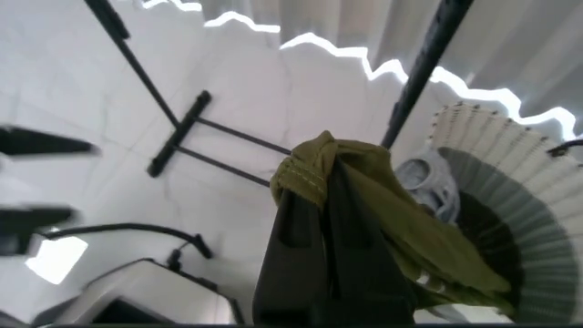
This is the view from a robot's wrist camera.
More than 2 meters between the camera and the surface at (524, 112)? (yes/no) No
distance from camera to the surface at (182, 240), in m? 0.986 meters
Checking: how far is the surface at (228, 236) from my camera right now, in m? 0.989 meters
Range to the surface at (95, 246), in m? 0.989 meters
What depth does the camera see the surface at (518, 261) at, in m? 0.759 meters
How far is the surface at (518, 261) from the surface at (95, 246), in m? 1.276 meters
